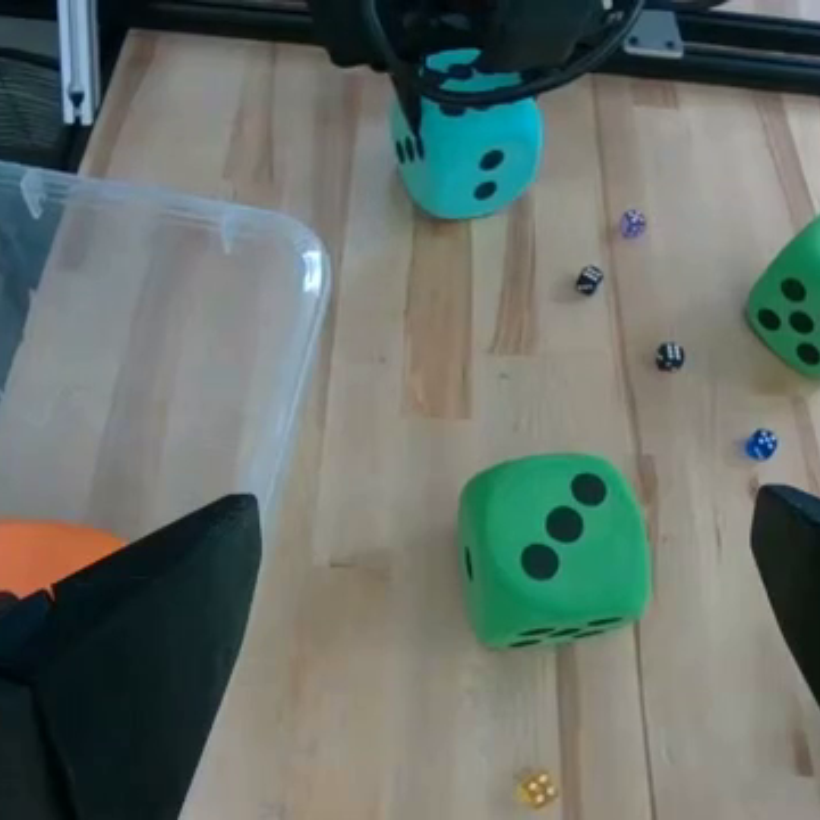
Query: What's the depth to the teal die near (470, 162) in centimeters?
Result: 47.3
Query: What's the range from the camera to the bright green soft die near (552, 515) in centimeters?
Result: 34.1
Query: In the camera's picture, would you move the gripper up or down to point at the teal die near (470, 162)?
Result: up
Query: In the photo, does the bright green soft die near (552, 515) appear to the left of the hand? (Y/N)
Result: N.
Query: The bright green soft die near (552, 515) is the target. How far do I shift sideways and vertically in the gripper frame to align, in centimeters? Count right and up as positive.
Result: [3.4, -11.2]
